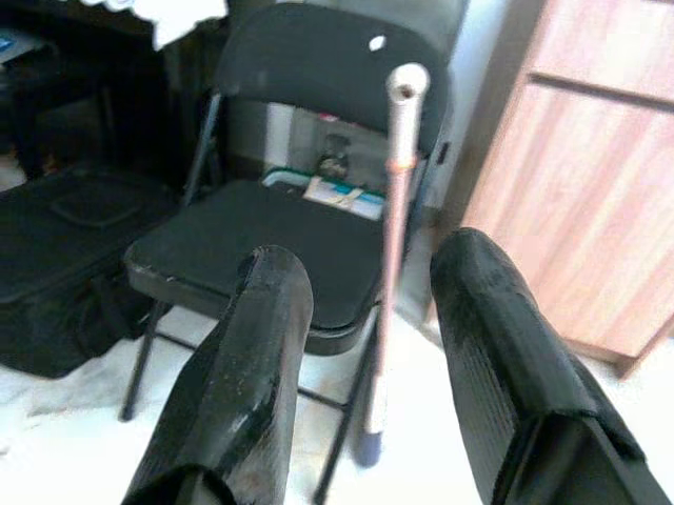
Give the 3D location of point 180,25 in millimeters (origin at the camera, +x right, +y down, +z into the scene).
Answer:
(-333, -459, 870)

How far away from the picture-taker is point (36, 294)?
808 mm

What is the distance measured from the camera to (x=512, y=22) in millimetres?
1016

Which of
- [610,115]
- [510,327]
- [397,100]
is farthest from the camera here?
[610,115]

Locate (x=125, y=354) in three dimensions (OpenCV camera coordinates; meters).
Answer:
(-0.503, 0.236, 0.986)

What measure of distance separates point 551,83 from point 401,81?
606mm

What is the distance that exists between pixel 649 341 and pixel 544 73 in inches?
28.77

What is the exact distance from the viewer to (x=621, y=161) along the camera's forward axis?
0.868m

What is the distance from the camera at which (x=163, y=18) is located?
836 mm

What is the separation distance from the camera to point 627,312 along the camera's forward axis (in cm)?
105.0

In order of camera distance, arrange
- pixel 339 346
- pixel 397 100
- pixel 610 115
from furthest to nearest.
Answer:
pixel 610 115, pixel 339 346, pixel 397 100

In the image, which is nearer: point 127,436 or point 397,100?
point 397,100

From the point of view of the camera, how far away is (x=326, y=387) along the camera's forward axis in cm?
97.7

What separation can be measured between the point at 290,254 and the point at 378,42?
0.709 meters

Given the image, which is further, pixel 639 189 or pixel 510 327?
pixel 639 189

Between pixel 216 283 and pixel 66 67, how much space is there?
0.823 metres

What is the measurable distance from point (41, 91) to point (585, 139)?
1220 mm

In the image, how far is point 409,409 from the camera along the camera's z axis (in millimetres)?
972

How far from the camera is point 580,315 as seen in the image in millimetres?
1085

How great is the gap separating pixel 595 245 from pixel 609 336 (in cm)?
28.2

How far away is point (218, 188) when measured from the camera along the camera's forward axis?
2.859 feet

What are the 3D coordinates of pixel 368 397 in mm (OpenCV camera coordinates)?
(46, 285, 844)

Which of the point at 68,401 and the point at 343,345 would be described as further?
the point at 68,401
